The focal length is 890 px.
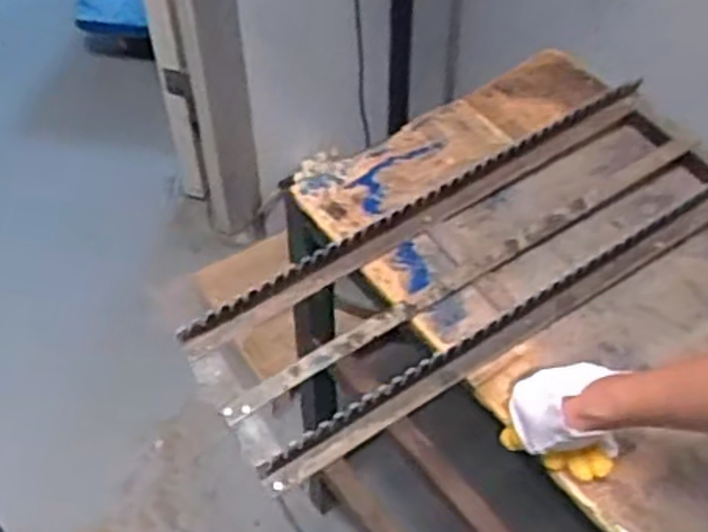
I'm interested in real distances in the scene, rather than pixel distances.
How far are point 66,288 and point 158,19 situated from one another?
67.8cm

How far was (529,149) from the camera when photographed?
3.232 ft

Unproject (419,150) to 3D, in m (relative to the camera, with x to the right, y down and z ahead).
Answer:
(0.075, -0.131, 1.019)

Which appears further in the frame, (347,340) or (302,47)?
(302,47)

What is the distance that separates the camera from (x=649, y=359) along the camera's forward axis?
0.823 meters

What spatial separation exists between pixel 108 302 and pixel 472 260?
1.295 meters

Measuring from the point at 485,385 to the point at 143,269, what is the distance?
53.78 inches

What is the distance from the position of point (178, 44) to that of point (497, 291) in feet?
3.456

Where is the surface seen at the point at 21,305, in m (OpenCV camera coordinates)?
(-0.741, 0.089, 1.963)

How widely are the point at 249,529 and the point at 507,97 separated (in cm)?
82.8

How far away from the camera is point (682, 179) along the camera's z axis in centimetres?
98.7

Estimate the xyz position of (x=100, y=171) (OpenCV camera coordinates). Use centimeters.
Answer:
(-60.4, -22.6, 210.8)

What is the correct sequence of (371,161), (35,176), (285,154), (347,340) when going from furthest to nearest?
(35,176)
(285,154)
(371,161)
(347,340)

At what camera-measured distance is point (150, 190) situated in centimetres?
208.8

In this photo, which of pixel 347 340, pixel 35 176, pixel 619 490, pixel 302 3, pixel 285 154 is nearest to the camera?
pixel 619 490

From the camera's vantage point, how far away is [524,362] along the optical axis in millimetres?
824

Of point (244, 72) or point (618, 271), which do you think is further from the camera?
point (244, 72)

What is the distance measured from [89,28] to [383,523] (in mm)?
1567

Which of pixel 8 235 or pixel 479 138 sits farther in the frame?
pixel 8 235

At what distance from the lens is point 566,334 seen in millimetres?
847

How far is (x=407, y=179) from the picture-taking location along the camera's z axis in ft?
3.252

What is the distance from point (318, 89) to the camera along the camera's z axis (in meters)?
1.765

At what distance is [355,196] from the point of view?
97.1 centimetres
